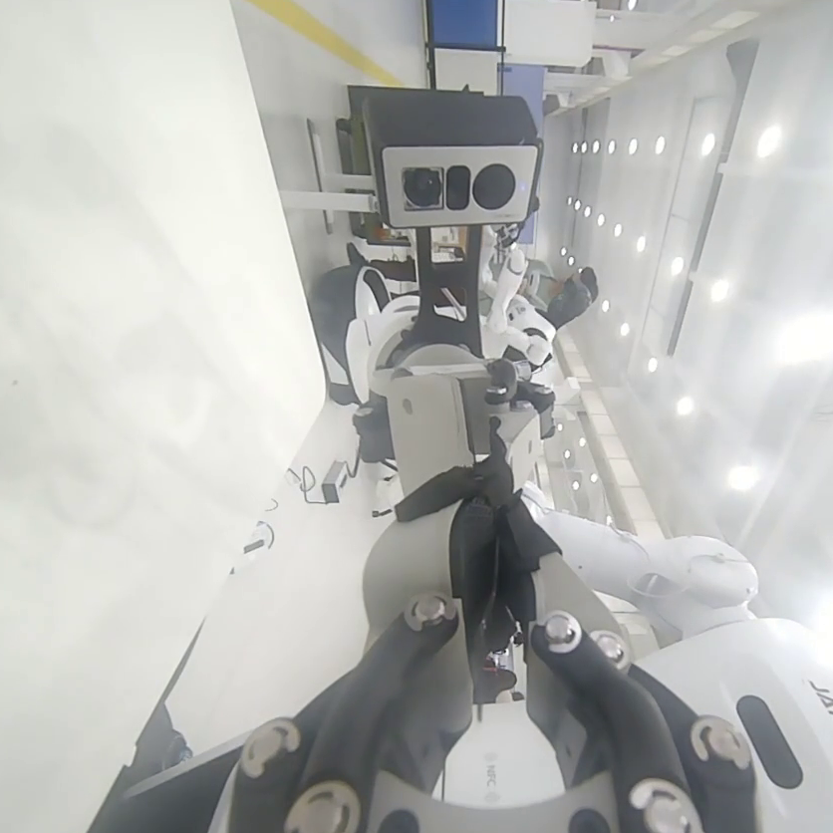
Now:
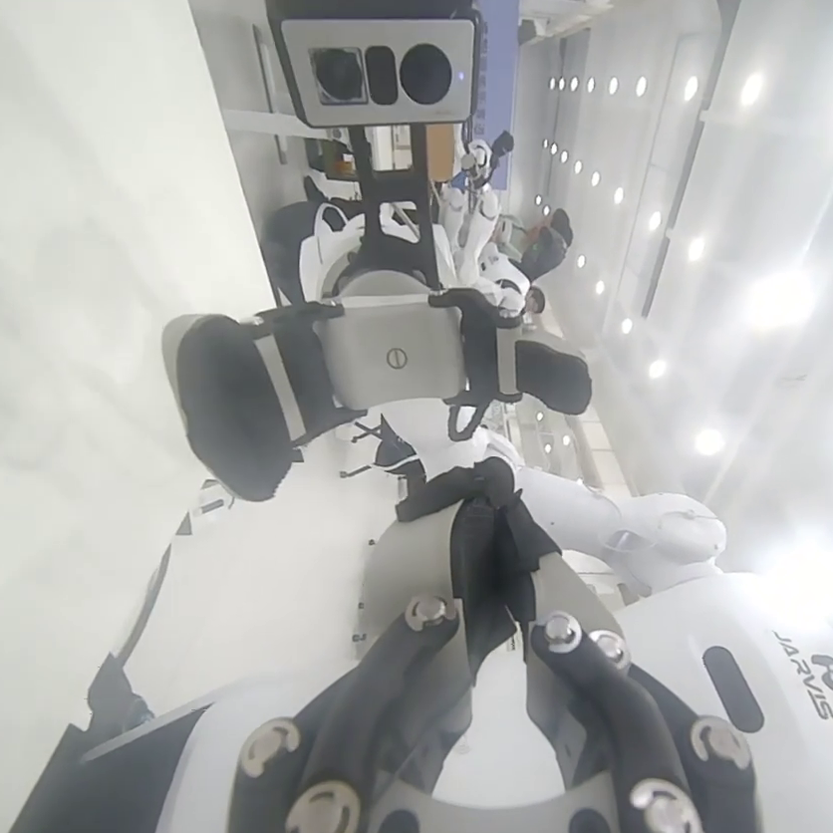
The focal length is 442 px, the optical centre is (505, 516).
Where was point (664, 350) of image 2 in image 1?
[691, 387]
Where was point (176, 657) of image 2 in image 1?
[213, 693]
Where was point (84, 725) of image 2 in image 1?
[130, 763]
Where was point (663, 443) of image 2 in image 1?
[693, 479]
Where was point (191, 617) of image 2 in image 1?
[229, 654]
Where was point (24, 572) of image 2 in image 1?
[98, 616]
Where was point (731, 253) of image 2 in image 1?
[755, 293]
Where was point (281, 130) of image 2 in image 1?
[329, 205]
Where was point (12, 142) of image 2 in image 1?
[116, 250]
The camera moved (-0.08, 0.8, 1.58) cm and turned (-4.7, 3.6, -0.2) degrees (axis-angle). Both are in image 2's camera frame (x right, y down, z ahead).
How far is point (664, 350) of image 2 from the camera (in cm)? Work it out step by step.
In image 1: (691, 387)
Lens distortion: small
Without the rotation = (691, 387) rotated by (4.7, -3.6, 0.2) degrees = (664, 351)
Disparity in y = 351 − 350 = 1 px, too small to triangulate
Estimated depth ≈ 587.6 cm
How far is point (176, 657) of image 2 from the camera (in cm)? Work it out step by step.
In image 1: (213, 693)
Lens distortion: small
Without the rotation = (213, 693) rotated by (4.7, -3.6, 0.2) degrees = (180, 658)
Disparity in x = 180 − 176 = 4 px, too small to triangulate
Estimated depth ≈ 148.0 cm
